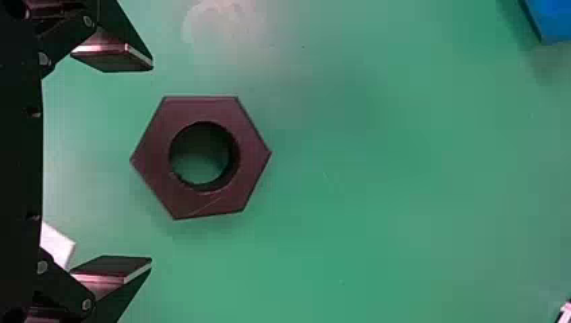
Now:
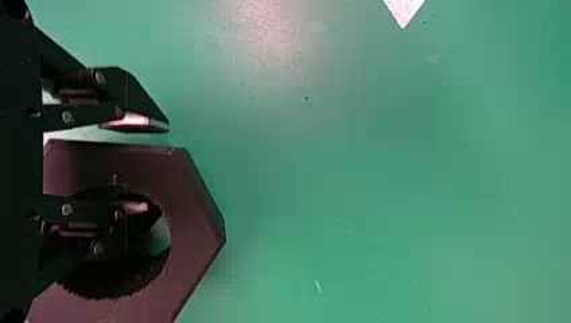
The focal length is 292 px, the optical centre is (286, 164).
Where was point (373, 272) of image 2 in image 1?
[356, 167]
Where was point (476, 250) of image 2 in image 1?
[420, 150]
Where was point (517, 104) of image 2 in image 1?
[440, 48]
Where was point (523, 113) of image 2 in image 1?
[444, 55]
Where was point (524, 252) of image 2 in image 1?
[451, 151]
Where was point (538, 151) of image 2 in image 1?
[455, 81]
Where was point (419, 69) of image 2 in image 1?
[375, 25]
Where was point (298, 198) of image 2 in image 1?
[303, 116]
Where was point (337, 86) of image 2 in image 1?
[322, 38]
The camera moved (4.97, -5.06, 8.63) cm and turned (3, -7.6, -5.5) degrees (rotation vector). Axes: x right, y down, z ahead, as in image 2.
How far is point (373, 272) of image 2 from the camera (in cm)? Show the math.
Same point in image 1: (356, 167)
Lens distortion: small
Corrected for the turn = (356, 167) rotated by (-3, 7.6, 5.5) degrees = (397, 192)
Parallax in y = 192 − 272 = -80 px
Pixels from centre = 192 − 164 = 28 px
Depth = (focal length × move down − pixels from centre × move ahead) / parallax = (292 × (-5.06) − 28 × 8.63) / (-80) = (-1477.52 − 241.64) / (-80) = -1719.16 / (-80) = 21.5 cm
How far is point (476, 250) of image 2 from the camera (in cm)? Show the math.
Same point in image 1: (420, 150)
Lens distortion: small
Corrected for the turn = (420, 150) rotated by (-3, 7.6, 5.5) degrees = (470, 181)
Parallax in y = 181 − 250 = -69 px
Pixels from centre = 181 − 164 = 17 px
Depth = (focal length × move down − pixels from centre × move ahead) / parallax = (292 × (-5.06) − 17 × 8.63) / (-69) = (-1477.52 − 146.71) / (-69) = -1624.23 / (-69) = 23.5 cm
